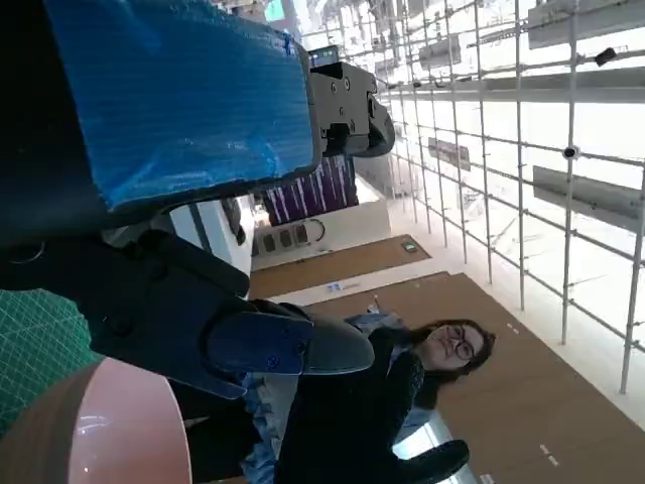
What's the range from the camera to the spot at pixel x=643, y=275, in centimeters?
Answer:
About 255.2 centimeters.
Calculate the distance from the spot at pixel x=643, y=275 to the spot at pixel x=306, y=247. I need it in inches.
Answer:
About 128.8 inches.
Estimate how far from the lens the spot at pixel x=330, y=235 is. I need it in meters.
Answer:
About 4.917 meters.
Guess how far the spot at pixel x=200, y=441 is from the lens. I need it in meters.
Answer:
About 1.156 meters.
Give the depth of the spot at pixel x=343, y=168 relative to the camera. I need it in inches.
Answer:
About 54.4 inches.
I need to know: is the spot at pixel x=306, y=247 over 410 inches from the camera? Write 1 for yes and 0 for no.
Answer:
0
